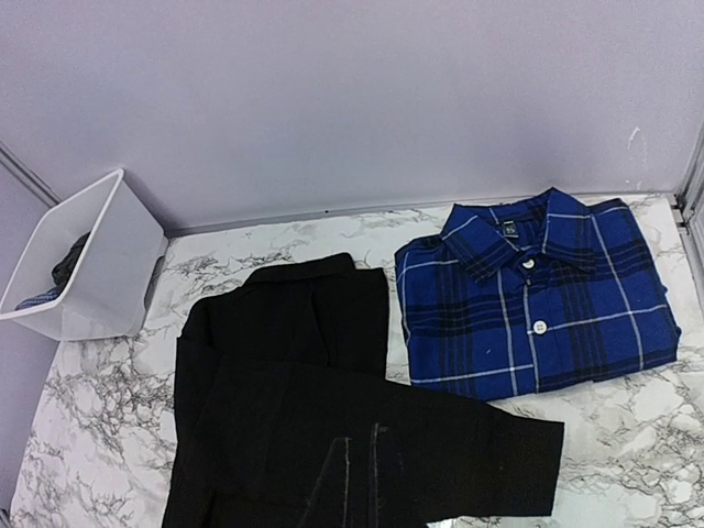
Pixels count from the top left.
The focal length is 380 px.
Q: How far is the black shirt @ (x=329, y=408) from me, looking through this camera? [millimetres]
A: 382
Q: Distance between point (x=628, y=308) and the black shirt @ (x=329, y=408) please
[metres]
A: 0.32
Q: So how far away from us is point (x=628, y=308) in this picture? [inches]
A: 11
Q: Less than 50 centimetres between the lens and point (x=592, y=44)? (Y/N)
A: Y.
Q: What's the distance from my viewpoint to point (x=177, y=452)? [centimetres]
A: 42
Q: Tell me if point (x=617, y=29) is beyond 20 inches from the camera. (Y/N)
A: N.
